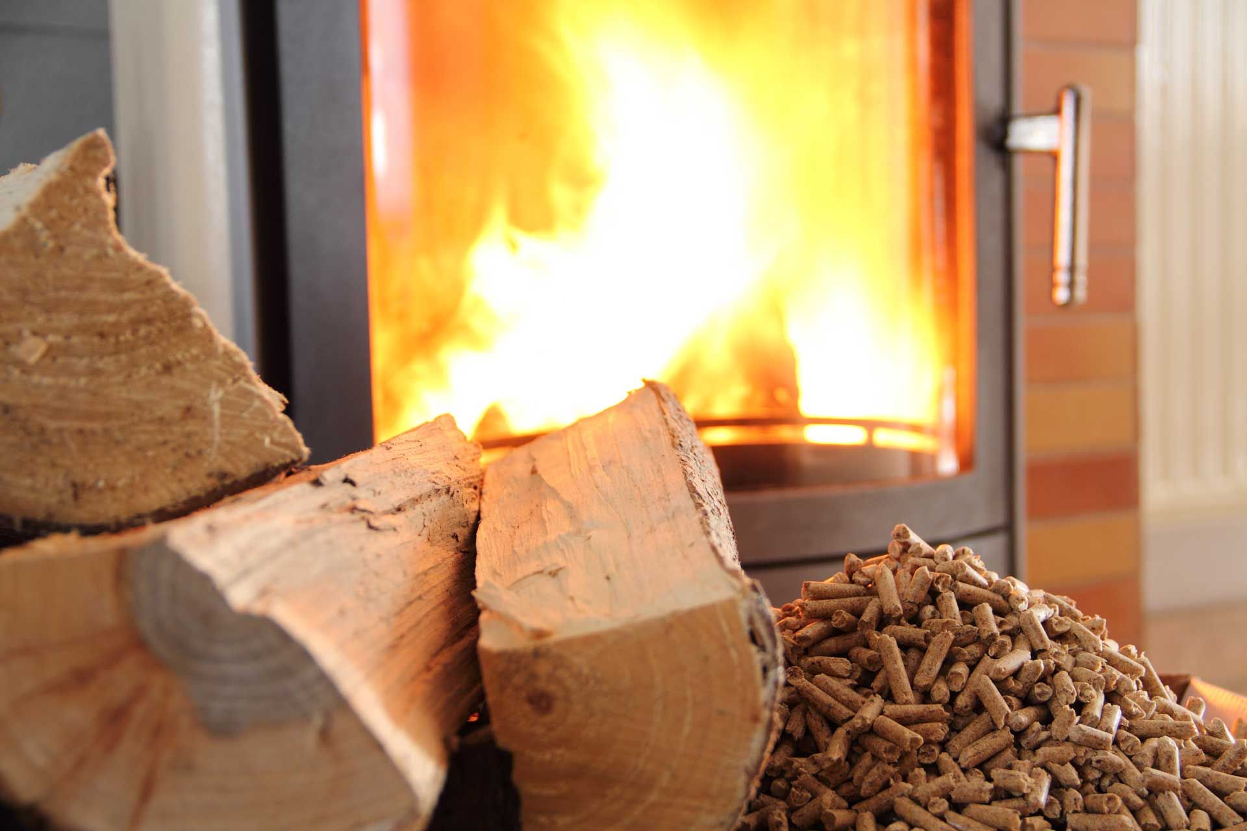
The longest visible dimension of the metal handle lever is 13.5 centimetres.
